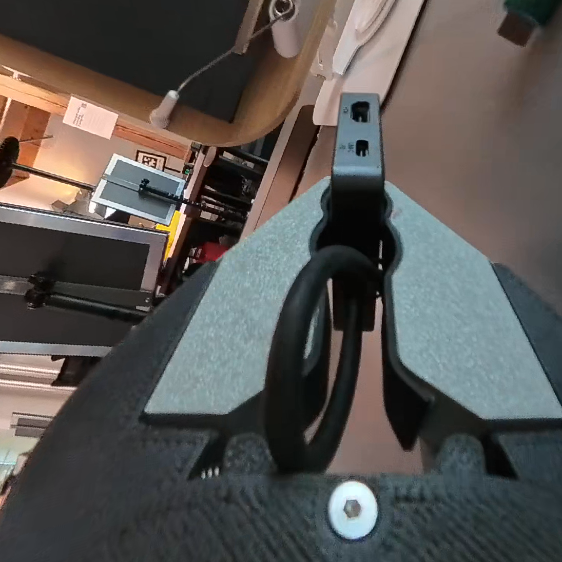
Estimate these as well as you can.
lens-to-small black switch at (358, 145) distance - 10.6 centimetres
measured depth of point (73, 120) - 452.5 centimetres
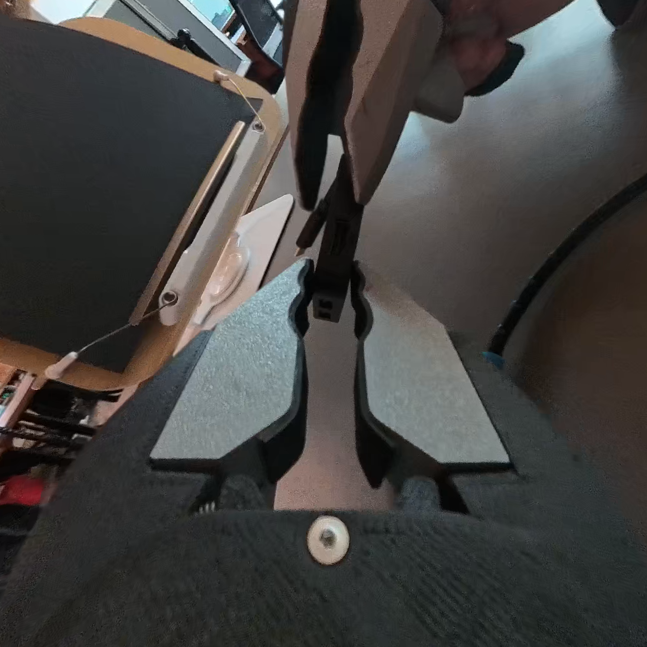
lens-to-point (86, 373) distance - 25.7 centimetres
measured depth of the small black switch at (326, 292) - 12.7 centimetres
